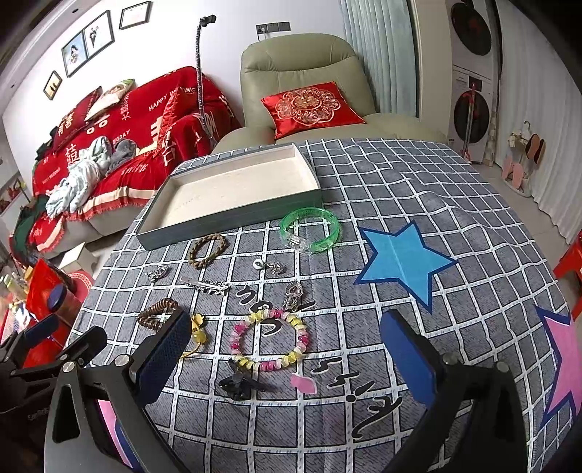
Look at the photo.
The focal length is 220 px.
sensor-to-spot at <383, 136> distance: 71 centimetres
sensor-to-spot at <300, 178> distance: 39 centimetres
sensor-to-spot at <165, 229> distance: 29 centimetres
